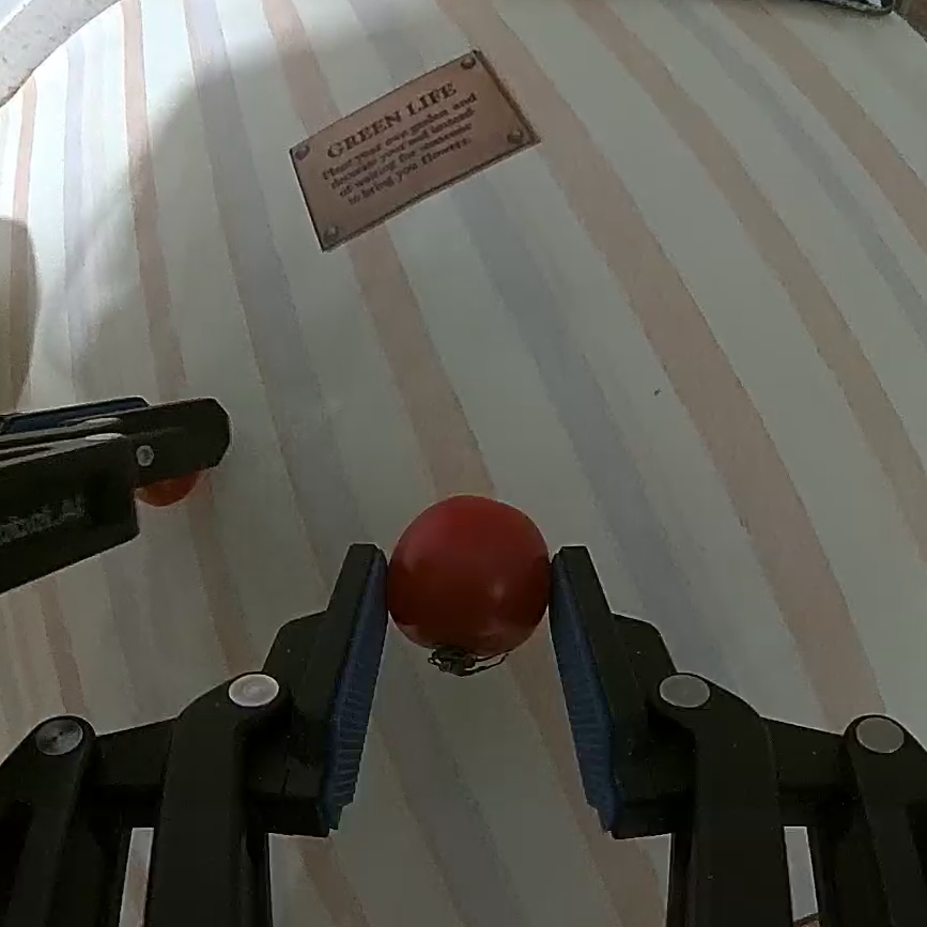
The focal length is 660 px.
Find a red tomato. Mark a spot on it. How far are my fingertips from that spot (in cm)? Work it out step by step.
Where the fingertips would meet: at (471, 579), depth ≈ 12.9 cm
Red tomato: at (468, 574), depth ≈ 10.9 cm
Forward = object depth - fingertip depth = 10.9 - 12.9 = -2.0 cm
Right of the fingertips ≈ -0.1 cm
Down from the fingertips ≈ -0.6 cm
Total distance = √(forward² + right² + down²) = √((-2.0)² + (-0.1)² + (-0.6)²) = 2.1 cm
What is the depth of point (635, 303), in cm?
16.6
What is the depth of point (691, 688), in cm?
7.6
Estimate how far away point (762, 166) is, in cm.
16.5
